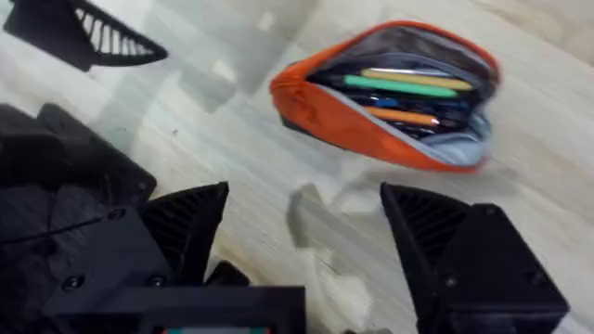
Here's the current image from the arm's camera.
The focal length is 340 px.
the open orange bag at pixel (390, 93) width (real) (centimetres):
12.7
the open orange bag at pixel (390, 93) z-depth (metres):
0.353
